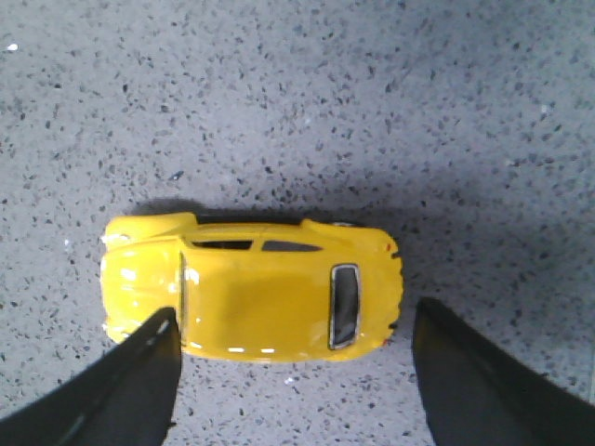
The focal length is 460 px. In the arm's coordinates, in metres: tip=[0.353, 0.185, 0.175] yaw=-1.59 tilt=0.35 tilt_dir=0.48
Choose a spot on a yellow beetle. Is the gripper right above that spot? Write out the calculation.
Yellow beetle: pixel (309, 290)
Spot straight below the gripper: (317, 315)
Error right in the image ≈ -0.002 m
Error up in the image ≈ 0.008 m
Image right, in the arm's axes = (cos(yaw), sin(yaw)) = (cos(-1.59), sin(-1.59)) = (-0.019, -1.000)
Image up, in the arm's axes = (-sin(yaw), cos(yaw)) = (1.000, -0.019)
Move = error right * image right + error up * image up = -0.002 * (-0.019, -1.000) + 0.008 * (1.000, -0.019) = (0.008, 0.002) m
Goal = tip + move = (0.353, 0.185) + (0.008, 0.002) = (0.361, 0.187) m
Length of the move = sqrt(0.008^2 + 0.002^2) = 0.008 m
Lined up (within 0.02 m)? 0.008 < 0.02, so yes
